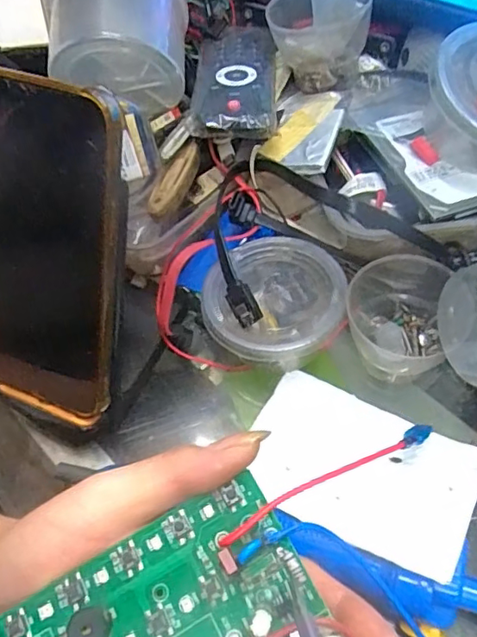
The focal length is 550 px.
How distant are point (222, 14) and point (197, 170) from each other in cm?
13.5

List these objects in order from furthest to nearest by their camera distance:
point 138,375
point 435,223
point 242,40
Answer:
point 242,40
point 138,375
point 435,223

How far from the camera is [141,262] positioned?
334 mm

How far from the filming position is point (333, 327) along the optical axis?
28.7cm

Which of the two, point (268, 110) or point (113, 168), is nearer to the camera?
point (113, 168)

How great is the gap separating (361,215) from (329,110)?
2.79 inches

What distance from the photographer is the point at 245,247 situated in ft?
1.064

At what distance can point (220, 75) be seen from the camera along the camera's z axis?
339mm

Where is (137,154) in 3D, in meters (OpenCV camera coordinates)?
(-0.059, -0.095, 0.320)

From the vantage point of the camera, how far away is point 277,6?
351mm

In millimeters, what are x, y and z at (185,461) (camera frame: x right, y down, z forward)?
(-20, 53, 207)

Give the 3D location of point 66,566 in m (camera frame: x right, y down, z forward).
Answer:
(-0.062, 0.090, 0.203)

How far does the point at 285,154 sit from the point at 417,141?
0.076 meters

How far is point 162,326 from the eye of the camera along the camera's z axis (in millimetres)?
314

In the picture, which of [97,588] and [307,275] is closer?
[97,588]

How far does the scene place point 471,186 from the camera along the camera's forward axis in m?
0.300

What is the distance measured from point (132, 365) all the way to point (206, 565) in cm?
14.1

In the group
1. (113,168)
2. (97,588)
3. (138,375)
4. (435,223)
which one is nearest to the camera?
(97,588)

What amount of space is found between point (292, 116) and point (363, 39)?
0.063 metres

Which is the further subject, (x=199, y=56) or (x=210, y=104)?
(x=199, y=56)

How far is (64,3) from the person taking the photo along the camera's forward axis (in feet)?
1.086

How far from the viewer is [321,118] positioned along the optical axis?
33.7cm

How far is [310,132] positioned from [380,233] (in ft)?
0.280
